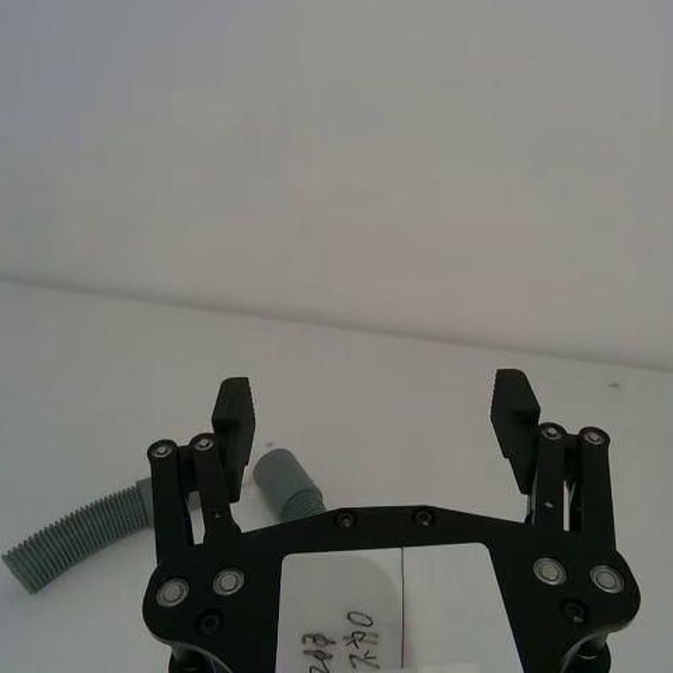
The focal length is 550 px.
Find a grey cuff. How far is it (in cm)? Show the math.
Position in the image: (285, 478)
Endpoints: (262, 498), (307, 475)
Span in pixels = √((307 - 262)² + (498 - 475)²) = 51 px
True span ≈ 2.9 cm
Distance = focal length · true span / span in pixels = 550 · 2.9 / 51 = 31.3 cm
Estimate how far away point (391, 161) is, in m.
0.399
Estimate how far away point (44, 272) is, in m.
0.527
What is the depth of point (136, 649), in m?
0.247
